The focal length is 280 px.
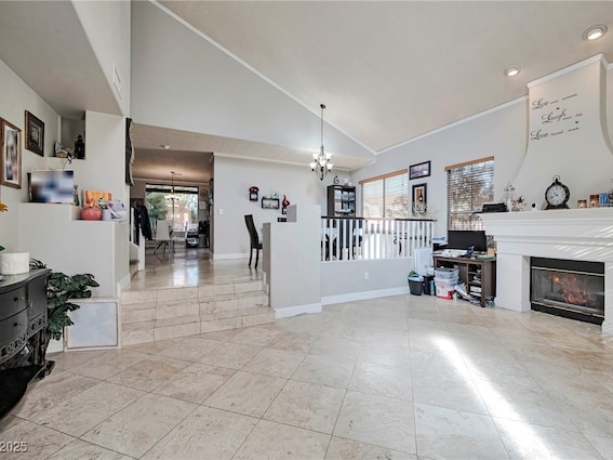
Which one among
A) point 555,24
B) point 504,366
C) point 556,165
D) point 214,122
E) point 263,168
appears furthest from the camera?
point 263,168

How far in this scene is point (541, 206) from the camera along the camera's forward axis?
12.9 feet

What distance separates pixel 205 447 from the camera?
1.52 m

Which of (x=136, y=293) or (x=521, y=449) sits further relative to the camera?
(x=136, y=293)

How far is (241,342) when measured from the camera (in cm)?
297

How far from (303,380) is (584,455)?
5.39 feet

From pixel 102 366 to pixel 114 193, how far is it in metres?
2.13

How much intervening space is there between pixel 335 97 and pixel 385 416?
17.7 ft

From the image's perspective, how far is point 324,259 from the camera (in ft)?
14.7

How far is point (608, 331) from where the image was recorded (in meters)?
3.15

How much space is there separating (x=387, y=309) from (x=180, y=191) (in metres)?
9.96

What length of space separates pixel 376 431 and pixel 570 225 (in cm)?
365

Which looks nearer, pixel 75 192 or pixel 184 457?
pixel 184 457

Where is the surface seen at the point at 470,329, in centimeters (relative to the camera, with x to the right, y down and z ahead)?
(193, 116, 329)

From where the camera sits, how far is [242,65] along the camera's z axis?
5.42m

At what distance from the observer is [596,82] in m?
3.42

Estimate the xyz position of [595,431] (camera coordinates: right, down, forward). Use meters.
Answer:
(1.66, 1.16, 1.60)

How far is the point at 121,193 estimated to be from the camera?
370cm

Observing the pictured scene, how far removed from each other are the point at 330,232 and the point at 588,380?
320cm

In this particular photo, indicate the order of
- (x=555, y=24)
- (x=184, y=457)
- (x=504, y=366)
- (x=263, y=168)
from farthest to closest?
(x=263, y=168)
(x=555, y=24)
(x=504, y=366)
(x=184, y=457)

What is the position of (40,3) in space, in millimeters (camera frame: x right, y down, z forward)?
(-1745, -1485, 1909)

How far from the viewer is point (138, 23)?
4.57 meters
